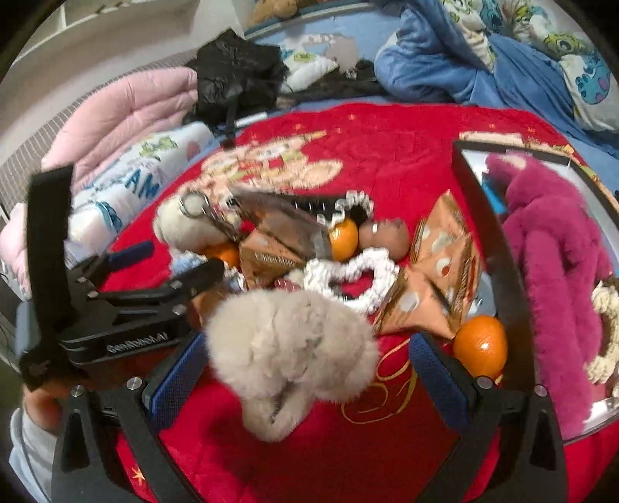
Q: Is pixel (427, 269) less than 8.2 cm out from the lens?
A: no
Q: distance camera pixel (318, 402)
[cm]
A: 12.5 cm
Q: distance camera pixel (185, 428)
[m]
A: 0.120 m
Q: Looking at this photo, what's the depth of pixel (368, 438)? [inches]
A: 4.0 in
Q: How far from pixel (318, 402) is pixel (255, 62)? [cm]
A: 124.8 cm
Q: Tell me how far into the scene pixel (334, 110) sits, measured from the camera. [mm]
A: 542 mm
